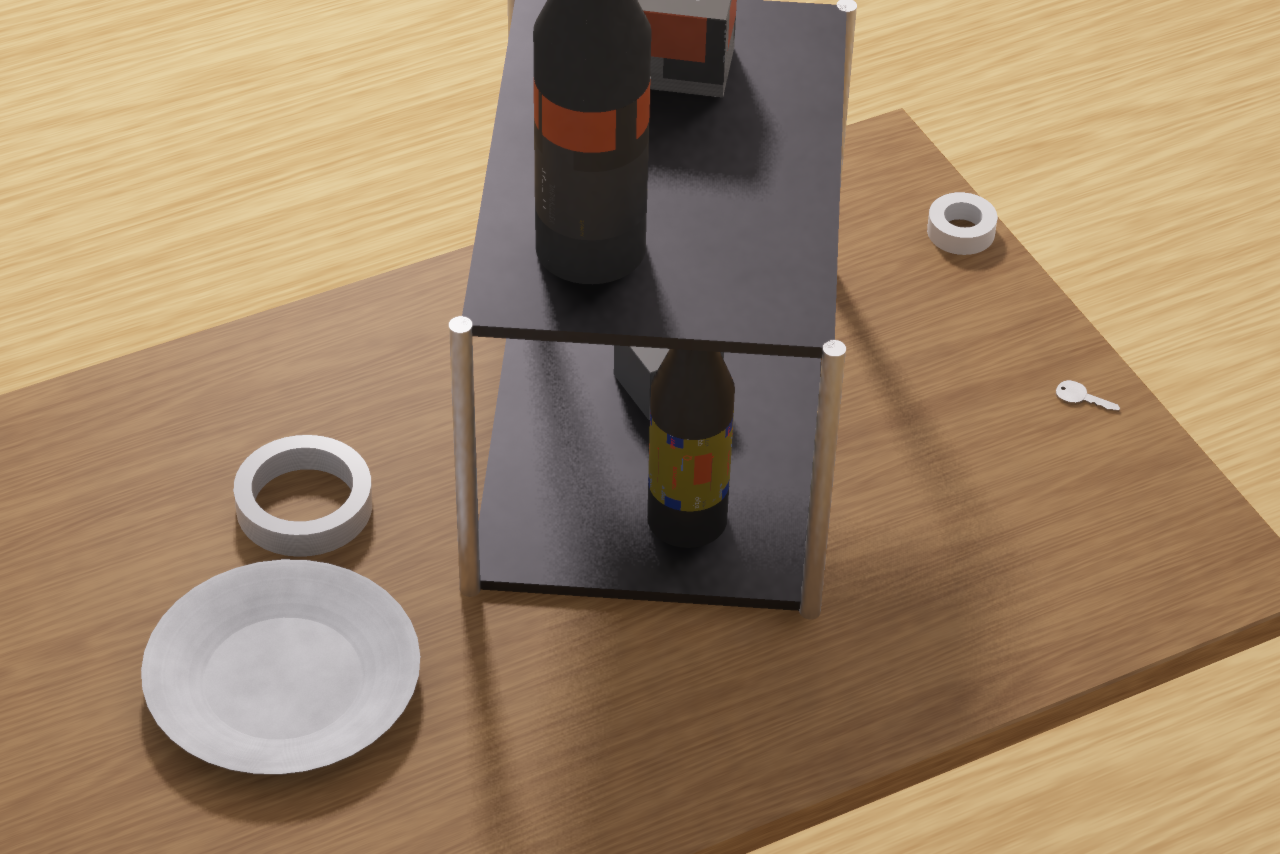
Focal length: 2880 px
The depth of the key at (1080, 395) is 2.27 m.
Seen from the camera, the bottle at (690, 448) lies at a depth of 2.06 m.
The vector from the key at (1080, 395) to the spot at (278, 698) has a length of 0.68 m.
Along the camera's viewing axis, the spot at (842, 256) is 2.38 m out.
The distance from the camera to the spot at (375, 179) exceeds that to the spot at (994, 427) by 1.24 m.
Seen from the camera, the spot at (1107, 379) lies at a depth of 2.28 m.
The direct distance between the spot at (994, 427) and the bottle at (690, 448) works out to 0.30 m.
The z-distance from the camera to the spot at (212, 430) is 2.23 m.
